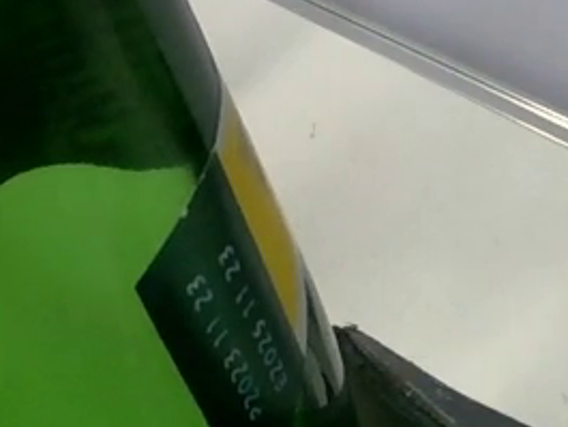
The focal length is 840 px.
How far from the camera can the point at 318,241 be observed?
0.596 m

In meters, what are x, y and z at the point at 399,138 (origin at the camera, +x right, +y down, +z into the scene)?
(0.087, -0.058, 0.681)

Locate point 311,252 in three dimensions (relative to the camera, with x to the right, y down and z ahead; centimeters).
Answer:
(1.7, 2.7, 58.7)

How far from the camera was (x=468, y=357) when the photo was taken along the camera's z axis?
54.8cm

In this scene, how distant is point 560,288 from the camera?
0.597 metres

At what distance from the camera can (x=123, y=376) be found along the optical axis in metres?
0.082

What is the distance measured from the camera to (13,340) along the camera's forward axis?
0.252ft

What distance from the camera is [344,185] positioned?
0.637 meters

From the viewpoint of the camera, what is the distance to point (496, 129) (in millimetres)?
704

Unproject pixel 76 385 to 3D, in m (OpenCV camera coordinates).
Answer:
(-0.020, 0.017, 0.080)

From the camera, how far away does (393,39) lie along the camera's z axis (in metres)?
0.792

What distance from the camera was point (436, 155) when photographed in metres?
0.673
